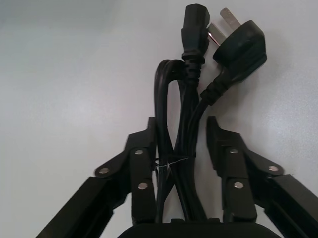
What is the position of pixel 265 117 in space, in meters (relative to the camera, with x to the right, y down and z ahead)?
(0.089, -0.001, 0.175)

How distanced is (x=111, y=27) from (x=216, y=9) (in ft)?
0.337

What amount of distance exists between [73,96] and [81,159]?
66 mm

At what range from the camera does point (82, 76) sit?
22.7 centimetres

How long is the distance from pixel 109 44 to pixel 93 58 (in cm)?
2.2

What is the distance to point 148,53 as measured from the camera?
20.8 cm

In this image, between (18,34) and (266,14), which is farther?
(18,34)

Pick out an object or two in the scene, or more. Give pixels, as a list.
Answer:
- cord [191, 123]

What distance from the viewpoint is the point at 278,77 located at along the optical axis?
17.3 cm

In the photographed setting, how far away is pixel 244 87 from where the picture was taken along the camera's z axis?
0.179 m

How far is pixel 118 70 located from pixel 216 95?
0.106m

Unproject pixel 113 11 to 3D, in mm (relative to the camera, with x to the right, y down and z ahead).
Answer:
(-45, -107, 217)

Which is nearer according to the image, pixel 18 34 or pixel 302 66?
pixel 302 66

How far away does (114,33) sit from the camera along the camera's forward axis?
21.7 cm

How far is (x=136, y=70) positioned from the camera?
0.692 feet

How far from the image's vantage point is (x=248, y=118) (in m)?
0.178

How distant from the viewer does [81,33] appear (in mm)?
226
